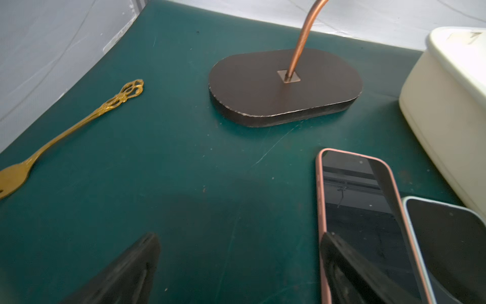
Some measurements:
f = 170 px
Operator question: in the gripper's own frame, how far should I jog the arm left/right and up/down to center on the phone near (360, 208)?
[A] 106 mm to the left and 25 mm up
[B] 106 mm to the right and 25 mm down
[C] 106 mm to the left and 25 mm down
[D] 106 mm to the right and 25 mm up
B

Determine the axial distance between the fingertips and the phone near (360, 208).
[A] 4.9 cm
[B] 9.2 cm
A

